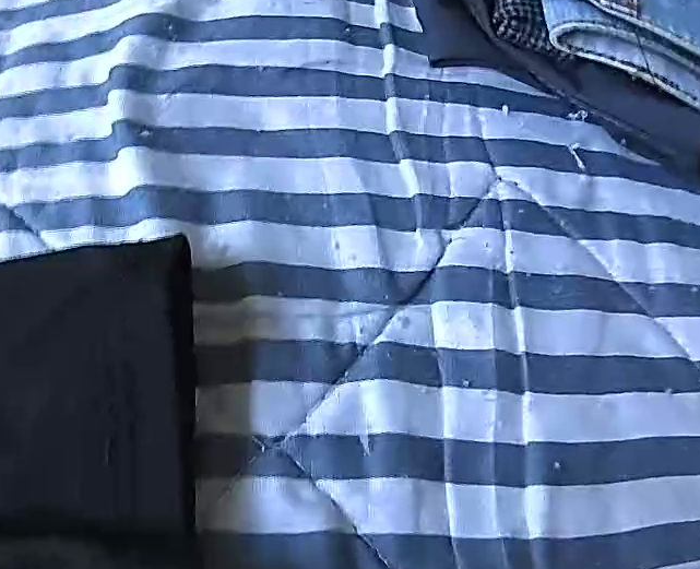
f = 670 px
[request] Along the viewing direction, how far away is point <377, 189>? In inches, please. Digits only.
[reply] 6.9
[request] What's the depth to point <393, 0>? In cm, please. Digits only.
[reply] 20.9
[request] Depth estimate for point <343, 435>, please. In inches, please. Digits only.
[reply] 5.7
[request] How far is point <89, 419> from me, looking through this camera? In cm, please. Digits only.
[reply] 13.4
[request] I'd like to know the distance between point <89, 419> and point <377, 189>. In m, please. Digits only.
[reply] 0.092
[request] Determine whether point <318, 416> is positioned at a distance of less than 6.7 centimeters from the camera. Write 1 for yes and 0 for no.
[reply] 0
